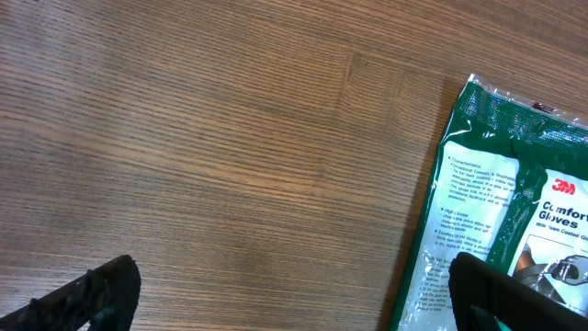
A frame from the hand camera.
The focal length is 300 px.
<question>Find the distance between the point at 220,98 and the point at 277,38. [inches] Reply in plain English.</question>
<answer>Somewhere around 2.0 inches.</answer>
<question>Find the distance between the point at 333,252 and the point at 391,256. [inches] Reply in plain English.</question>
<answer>Somewhere around 1.7 inches.</answer>
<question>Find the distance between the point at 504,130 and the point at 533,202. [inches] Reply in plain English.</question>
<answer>Somewhere around 2.2 inches.</answer>
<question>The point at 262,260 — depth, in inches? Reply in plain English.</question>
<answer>Maybe 7.3 inches.</answer>
